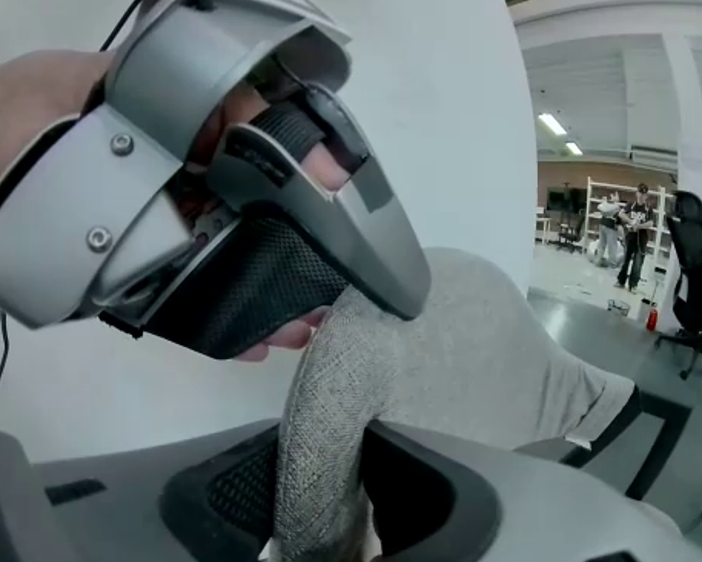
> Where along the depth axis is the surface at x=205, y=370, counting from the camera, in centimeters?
21.3 centimeters
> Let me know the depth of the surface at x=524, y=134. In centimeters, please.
50.2 centimeters
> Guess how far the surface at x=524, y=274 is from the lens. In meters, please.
0.629 meters
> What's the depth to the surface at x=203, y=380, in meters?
0.214 meters
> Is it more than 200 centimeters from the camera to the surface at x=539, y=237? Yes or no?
yes
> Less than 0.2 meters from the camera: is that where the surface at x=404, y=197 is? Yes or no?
no
